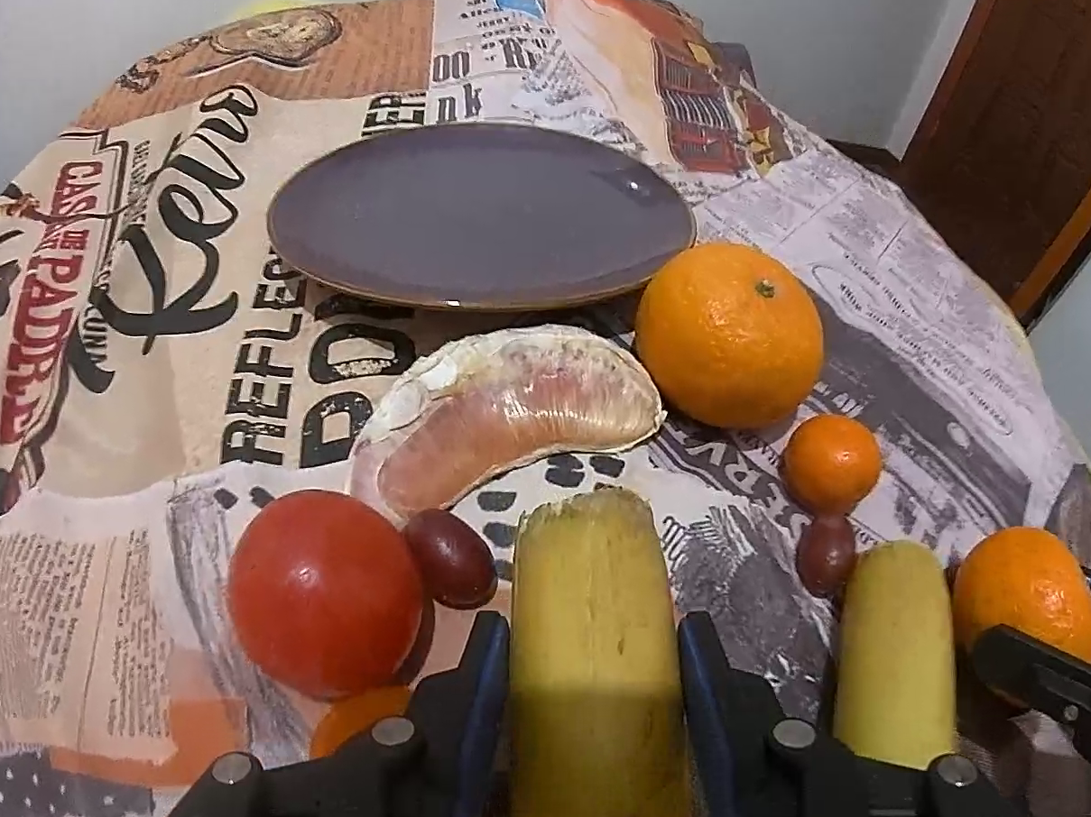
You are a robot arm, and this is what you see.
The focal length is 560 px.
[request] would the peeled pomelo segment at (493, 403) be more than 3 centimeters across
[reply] Yes.
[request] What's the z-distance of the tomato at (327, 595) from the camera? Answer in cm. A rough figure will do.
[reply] Roughly 11 centimeters.
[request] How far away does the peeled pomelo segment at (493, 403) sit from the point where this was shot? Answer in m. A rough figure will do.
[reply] Roughly 0.16 meters.
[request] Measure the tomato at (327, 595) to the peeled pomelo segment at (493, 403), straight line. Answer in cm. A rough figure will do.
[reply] Roughly 8 centimeters.
